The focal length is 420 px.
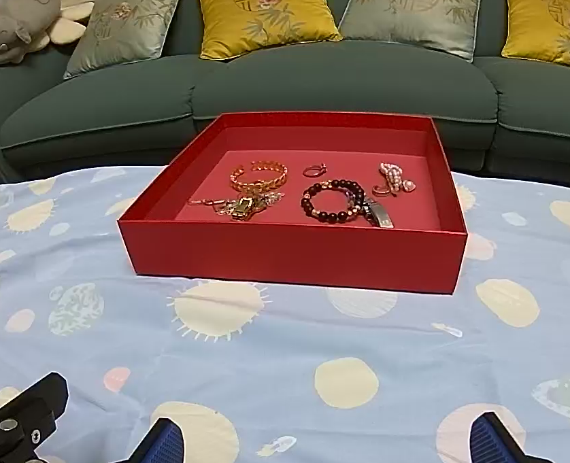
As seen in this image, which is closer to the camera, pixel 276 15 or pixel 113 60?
pixel 276 15

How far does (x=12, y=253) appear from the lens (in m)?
0.369

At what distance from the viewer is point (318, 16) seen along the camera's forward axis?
116.4cm

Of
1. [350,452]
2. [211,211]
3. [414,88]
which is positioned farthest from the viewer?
[414,88]

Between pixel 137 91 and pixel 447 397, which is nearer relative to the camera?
pixel 447 397

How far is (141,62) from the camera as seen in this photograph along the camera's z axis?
1210 millimetres

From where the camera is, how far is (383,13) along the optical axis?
1112 mm

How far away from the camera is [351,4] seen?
1179 mm

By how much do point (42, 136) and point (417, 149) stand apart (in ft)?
3.440

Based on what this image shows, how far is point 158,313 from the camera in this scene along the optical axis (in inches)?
10.69

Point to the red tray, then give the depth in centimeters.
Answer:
[290,264], 27.5 centimeters

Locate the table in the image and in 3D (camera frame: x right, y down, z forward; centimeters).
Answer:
[391, 406], at (5.4, 8.9, 19.6)

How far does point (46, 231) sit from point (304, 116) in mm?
304

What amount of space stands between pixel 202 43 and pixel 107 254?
1081 mm

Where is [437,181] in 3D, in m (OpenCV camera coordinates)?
(0.136, -0.049, 0.360)

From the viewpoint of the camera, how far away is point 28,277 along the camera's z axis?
32.6cm

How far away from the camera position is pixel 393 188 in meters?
0.382

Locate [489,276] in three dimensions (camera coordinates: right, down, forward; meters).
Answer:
(0.145, 0.028, 0.273)

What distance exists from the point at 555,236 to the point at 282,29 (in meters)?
1.056
